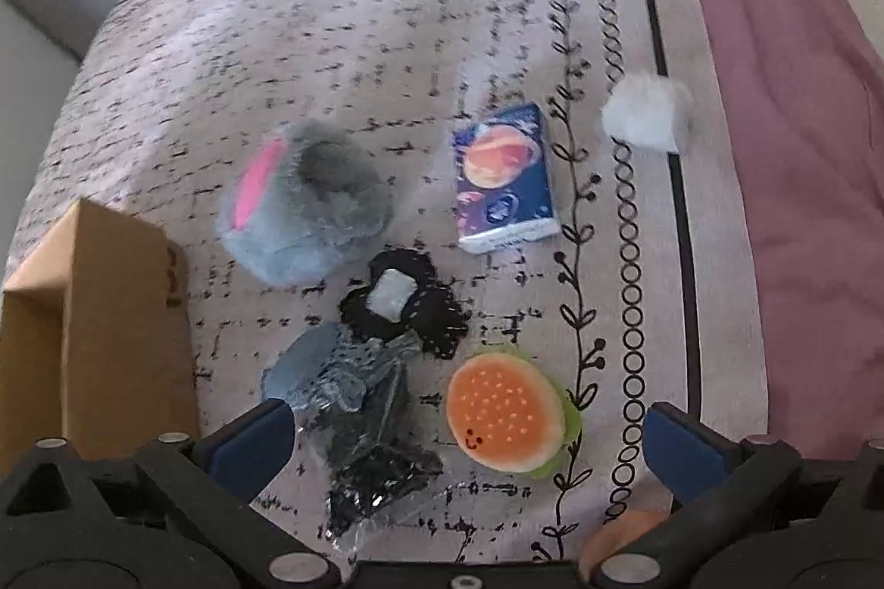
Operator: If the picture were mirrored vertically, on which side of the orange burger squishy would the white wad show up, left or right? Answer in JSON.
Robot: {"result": "right"}
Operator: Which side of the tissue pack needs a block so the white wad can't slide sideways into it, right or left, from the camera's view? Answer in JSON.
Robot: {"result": "right"}
